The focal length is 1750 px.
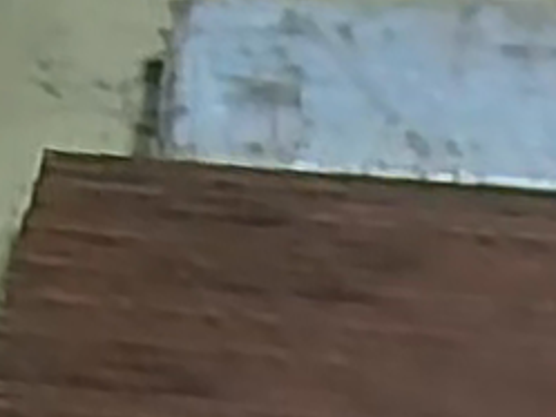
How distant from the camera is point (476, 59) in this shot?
0.679m

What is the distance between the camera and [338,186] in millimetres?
636

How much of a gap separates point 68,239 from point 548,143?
18.1cm

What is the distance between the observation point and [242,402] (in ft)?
1.844

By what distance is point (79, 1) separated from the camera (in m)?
0.785

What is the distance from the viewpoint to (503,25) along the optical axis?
69.1cm

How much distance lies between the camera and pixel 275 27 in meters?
0.690

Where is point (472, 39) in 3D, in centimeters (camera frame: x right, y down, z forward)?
(7.4, -6.6, 68.5)

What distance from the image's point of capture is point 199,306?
1.922 ft

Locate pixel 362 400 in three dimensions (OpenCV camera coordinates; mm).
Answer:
(26, 61, 567)

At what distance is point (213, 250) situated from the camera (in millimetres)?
603

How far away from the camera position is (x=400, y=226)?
620mm

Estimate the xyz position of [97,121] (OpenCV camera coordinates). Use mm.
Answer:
(-75, -36, 729)
